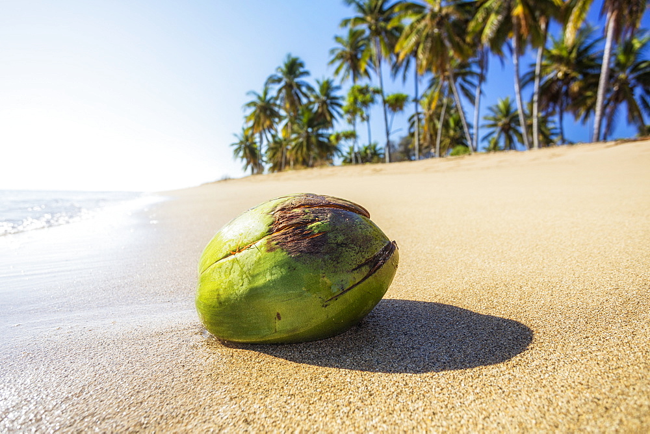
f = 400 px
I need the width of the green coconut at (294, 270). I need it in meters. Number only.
0.161
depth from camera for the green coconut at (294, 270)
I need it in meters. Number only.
0.427
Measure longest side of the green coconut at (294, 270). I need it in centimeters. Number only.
23.0
